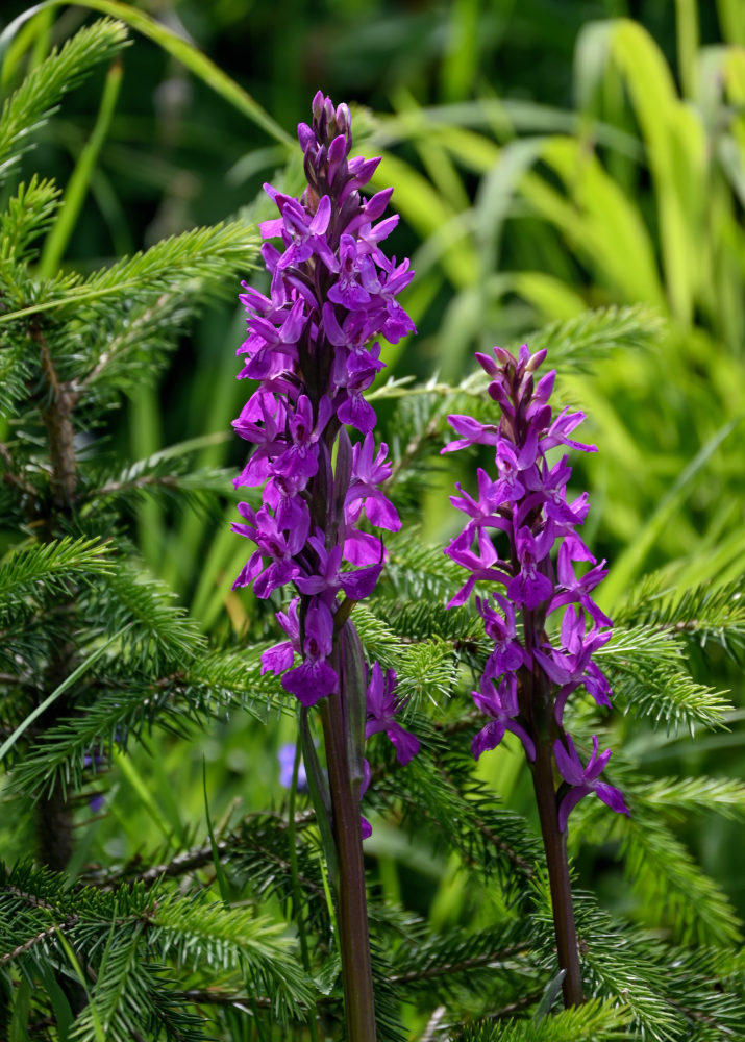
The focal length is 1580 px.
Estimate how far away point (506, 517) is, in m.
0.374
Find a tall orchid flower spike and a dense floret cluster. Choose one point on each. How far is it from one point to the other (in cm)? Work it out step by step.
Tall orchid flower spike: pixel (530, 600), depth ≈ 35.3 cm
Dense floret cluster: pixel (317, 411), depth ≈ 35.2 cm
Offset across the image ≈ 6.4 cm
Depth offset = 35.3 − 35.2 = 0.1 cm
Straight-line distance = √(offset across the image² + depth offset²) = √(6.4² + 0.1²) = 6.4 cm
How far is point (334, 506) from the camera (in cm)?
35.3
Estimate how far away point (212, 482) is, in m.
0.469
